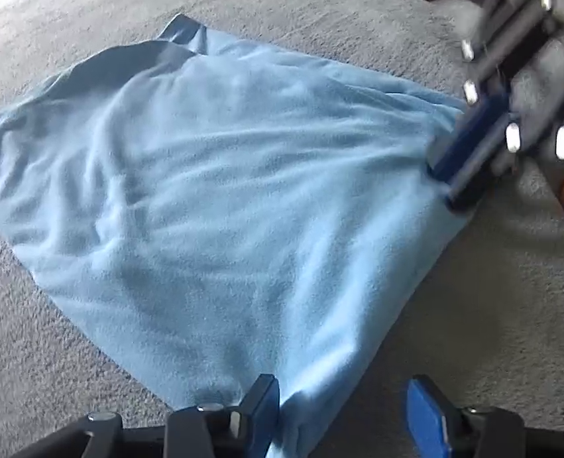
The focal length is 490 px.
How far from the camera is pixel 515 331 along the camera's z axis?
0.164 meters

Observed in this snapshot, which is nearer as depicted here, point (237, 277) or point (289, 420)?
point (289, 420)

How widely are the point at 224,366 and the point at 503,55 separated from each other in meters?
0.158

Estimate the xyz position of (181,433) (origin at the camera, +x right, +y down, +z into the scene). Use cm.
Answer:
(-2.0, 3.9, 8.8)

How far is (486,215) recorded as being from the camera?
20.3cm

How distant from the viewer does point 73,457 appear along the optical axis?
0.259 ft

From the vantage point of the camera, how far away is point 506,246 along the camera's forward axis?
0.192m

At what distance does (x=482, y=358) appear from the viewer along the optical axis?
0.158m

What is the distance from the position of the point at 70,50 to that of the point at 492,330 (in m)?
0.355

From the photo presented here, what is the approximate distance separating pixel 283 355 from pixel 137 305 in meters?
0.050

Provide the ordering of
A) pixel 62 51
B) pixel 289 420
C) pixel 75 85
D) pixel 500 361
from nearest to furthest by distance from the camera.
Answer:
pixel 289 420 → pixel 500 361 → pixel 75 85 → pixel 62 51

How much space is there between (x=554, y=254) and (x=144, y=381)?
16.9 cm

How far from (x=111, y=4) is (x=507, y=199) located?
0.408 m

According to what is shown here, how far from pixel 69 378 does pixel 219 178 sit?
0.093 meters

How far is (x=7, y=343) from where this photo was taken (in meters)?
0.165

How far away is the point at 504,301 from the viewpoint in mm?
174

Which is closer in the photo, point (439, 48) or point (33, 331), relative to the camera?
point (33, 331)

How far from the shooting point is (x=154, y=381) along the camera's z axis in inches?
5.72

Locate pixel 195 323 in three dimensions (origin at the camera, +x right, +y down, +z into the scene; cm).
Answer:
(-2.7, 2.9, 15.2)

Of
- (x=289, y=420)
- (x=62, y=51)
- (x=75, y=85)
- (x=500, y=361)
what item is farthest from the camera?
(x=62, y=51)

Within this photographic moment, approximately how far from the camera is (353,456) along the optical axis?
0.140 m

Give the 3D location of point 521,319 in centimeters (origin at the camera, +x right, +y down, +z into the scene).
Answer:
(8.9, 3.4, 16.8)
